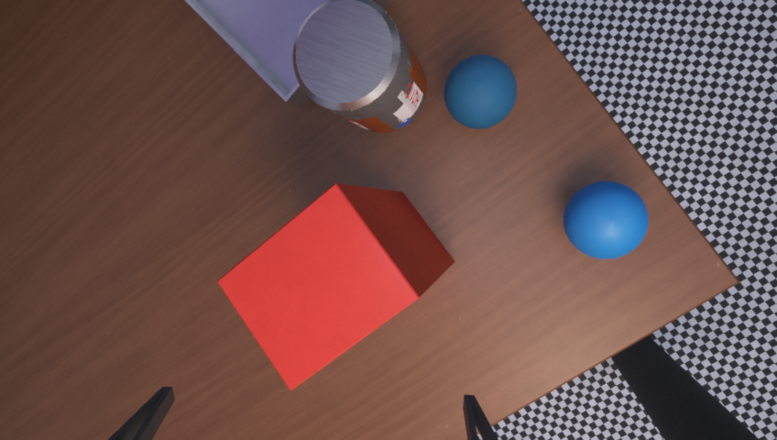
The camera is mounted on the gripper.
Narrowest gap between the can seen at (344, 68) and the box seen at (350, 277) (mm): 52
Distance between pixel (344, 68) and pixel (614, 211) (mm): 202
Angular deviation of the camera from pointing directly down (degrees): 14
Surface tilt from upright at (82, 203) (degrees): 90
